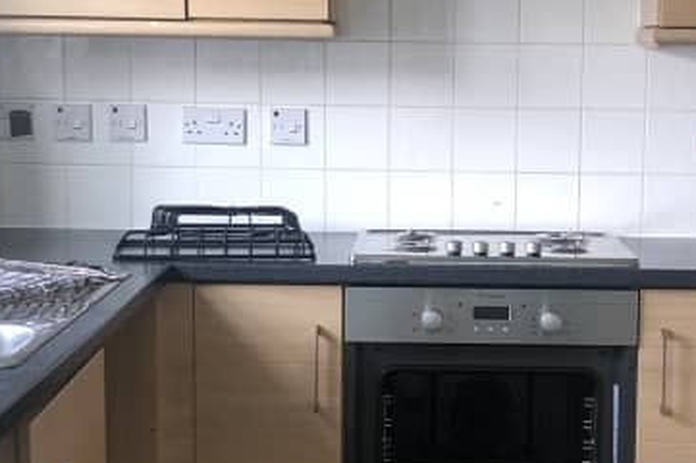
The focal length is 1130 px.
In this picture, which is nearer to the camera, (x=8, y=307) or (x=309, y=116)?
(x=8, y=307)

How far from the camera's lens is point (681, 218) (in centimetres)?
275

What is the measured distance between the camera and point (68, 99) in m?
2.84

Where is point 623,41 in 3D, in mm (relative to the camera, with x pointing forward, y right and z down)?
(2691, 672, -462)

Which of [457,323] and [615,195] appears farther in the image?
[615,195]

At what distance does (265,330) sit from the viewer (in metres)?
2.41

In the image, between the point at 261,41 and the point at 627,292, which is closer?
the point at 627,292

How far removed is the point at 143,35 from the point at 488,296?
101 cm

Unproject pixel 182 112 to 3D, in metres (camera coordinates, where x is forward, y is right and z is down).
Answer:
(2.81, -0.40, -0.29)

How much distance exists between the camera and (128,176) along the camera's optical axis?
2.86 m

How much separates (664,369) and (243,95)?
47.0 inches

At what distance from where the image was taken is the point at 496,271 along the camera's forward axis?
2321mm

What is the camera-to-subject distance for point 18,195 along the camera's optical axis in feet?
9.51

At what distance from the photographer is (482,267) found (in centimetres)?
233

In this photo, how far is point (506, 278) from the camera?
91.3 inches

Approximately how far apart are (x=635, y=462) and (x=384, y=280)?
654mm

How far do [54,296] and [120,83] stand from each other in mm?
846

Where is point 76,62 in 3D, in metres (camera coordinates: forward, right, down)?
(2.82, -0.66, -0.41)

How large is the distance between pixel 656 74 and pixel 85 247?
140 centimetres

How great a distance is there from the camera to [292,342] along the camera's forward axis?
2.41 meters

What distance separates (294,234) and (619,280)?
2.35ft
